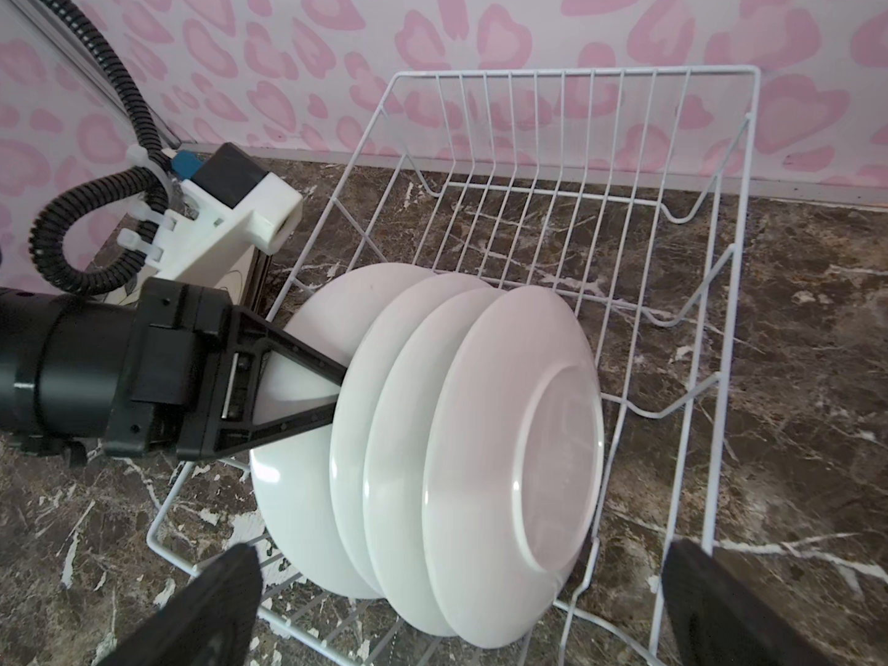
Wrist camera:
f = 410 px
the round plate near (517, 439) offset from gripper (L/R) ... 2.9 cm right.
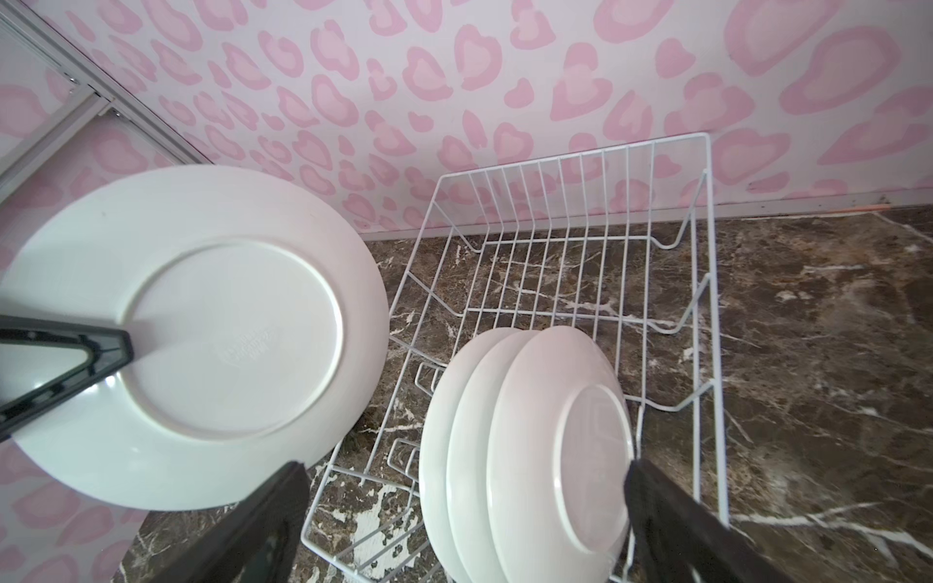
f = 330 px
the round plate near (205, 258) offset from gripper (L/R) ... 14.6 cm left.
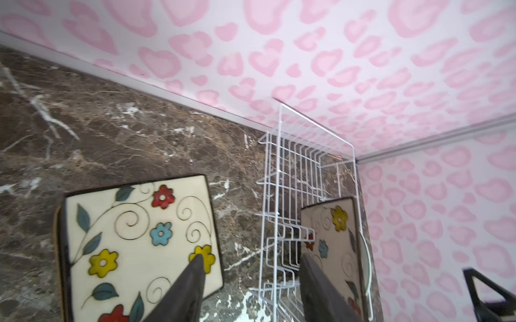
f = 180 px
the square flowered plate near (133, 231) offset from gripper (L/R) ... 18.5 cm left.
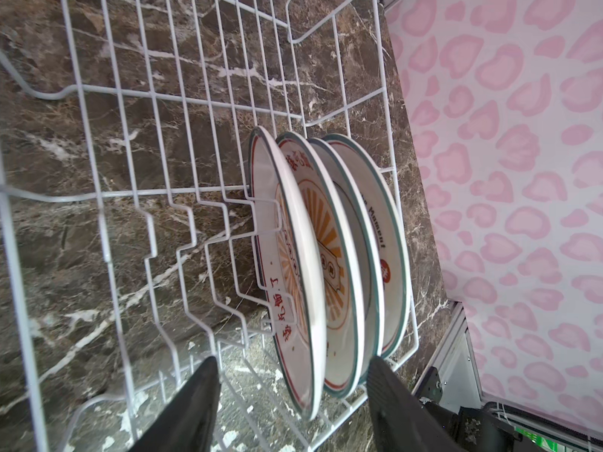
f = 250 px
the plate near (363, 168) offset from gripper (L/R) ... 4.8 cm right.
